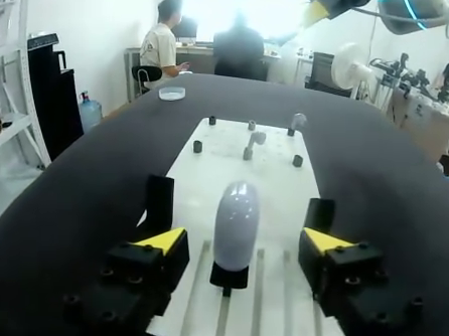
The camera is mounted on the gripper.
Determine the physical width of the pale lavender oval earbud case seen at <236, 225>. Measure in cm. Leave out the unit. -> 2.2
How much distance separates the camera from the pale lavender oval earbud case seen at <236, 225>? Measure in cm. Leave out the unit. -> 10.2
